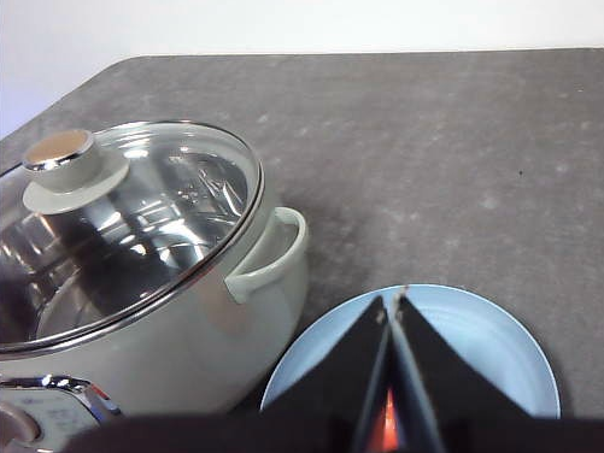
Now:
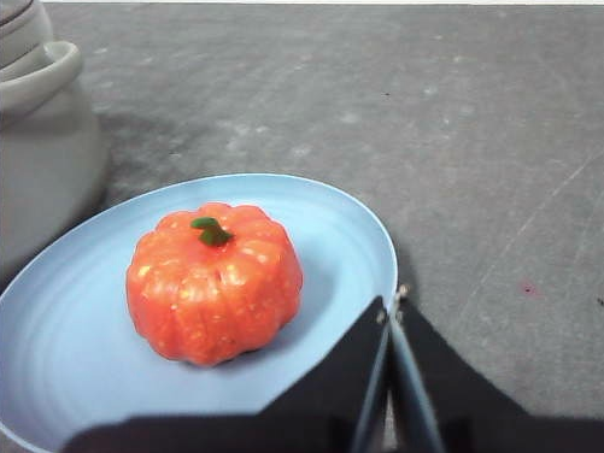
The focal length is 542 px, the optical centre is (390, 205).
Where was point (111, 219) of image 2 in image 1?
[321, 327]
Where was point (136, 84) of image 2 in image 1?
[301, 161]
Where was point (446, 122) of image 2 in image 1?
[581, 209]
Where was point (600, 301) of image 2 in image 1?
out of view
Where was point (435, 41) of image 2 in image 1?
[561, 101]
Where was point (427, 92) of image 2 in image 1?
[559, 169]
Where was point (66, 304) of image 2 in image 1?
hidden
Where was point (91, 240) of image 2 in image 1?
[309, 346]
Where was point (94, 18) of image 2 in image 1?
[247, 77]
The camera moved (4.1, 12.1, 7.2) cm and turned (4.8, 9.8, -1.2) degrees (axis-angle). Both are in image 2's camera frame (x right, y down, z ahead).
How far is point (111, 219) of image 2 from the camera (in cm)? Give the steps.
In image 1: (321, 327)
Lens distortion: small
Corrected for the turn = (321, 327) rotated by (-4.8, -9.8, 1.2) degrees = (218, 379)
Parallax in y = 379 − 219 = 160 px
Pixels from centre = 379 − 205 = 174 px
Depth = (focal length × move down − pixels from centre × move ahead) / parallax = (542 × 12.1 − 174 × 7.2) / 160 = (6558.2 − 1252.8) / 160 = 5305.4 / 160 = 33.2 cm
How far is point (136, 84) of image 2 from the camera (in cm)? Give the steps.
In image 1: (301, 161)
Lens distortion: small
Corrected for the turn = (301, 161) rotated by (-4.8, -9.8, 1.2) degrees = (203, 203)
Parallax in y = 203 − 84 = 119 px
Pixels from centre = 203 − 205 = -2 px
Depth = (focal length × move down − pixels from centre × move ahead) / parallax = (542 × 12.1 − (-2) × 7.2) / 119 = (6558.2 − (-14.4)) / 119 = 6572.6 / 119 = 55.2 cm
